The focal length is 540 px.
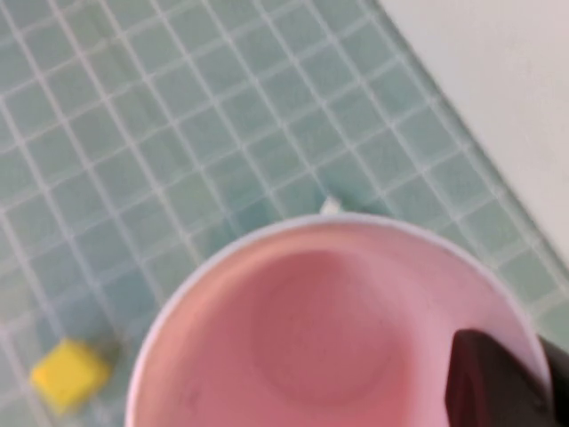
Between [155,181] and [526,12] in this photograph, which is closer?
[526,12]

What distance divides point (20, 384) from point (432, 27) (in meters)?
0.442

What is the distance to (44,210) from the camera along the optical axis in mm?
454

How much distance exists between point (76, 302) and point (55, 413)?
0.084 metres

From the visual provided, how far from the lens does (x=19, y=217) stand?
1.486ft

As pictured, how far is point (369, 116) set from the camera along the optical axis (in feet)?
1.542

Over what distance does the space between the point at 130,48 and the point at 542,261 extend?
399mm

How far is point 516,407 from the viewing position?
3.19 inches

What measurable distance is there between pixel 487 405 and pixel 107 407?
1.273 ft

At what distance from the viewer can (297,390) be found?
155 mm

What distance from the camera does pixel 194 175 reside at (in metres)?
0.458

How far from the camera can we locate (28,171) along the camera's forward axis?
46.2 centimetres

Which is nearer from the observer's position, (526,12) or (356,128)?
(526,12)

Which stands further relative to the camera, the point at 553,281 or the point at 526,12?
the point at 553,281

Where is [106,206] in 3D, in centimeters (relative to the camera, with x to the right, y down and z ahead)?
(-14.4, -1.2, 45.3)

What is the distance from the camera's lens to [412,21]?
0.476 metres

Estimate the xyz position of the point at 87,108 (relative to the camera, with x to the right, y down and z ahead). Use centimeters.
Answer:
(-16.7, -9.9, 47.5)
